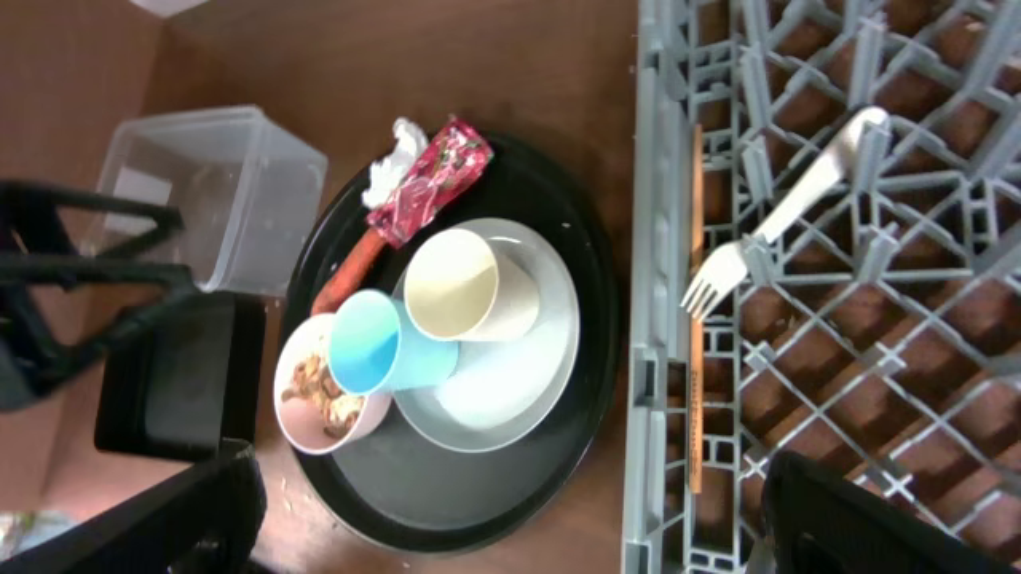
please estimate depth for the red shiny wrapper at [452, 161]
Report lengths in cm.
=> ~46.1 cm
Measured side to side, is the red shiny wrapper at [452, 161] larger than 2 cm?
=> Yes
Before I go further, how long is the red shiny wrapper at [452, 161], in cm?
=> ~12.9 cm
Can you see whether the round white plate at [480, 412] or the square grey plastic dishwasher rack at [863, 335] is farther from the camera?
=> The round white plate
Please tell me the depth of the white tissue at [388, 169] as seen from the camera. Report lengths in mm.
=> ~487 mm
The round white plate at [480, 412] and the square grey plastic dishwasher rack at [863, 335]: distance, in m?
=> ~0.267 m
